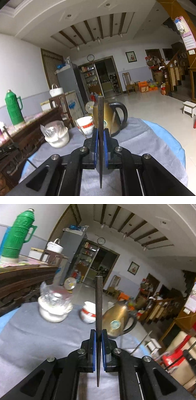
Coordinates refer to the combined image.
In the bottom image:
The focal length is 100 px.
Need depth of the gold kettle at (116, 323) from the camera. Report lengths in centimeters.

51.6

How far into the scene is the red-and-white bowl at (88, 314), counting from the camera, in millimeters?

541

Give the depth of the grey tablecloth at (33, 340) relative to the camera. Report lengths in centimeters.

29.1

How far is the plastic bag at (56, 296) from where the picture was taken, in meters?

0.394

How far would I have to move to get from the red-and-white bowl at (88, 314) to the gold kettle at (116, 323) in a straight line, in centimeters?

16.1

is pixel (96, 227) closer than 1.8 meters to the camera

No.

